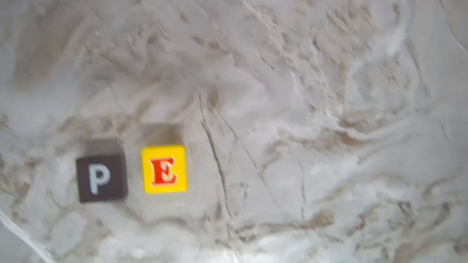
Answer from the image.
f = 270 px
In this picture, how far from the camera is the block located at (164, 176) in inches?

approximately 7.2 in

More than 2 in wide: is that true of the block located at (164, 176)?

no

